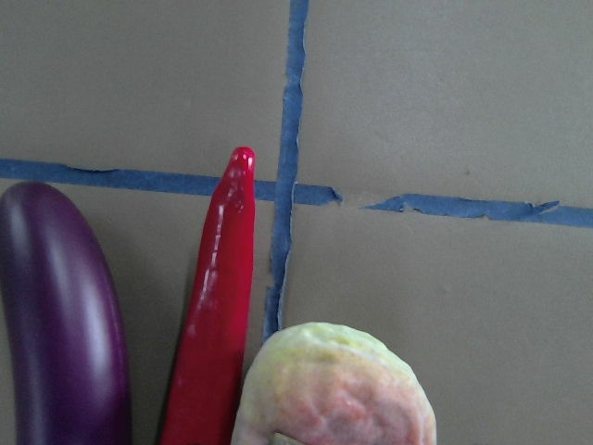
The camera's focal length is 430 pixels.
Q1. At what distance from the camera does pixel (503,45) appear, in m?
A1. Depth: 0.236 meters.

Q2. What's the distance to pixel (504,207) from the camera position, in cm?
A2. Roughly 21.8 centimeters from the viewpoint.

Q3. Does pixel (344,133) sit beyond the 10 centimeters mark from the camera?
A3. yes

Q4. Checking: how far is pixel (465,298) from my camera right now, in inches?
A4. 8.2 inches from the camera.

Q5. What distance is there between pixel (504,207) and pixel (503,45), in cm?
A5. approx 9.2 centimeters

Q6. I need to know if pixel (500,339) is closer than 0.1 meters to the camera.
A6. no

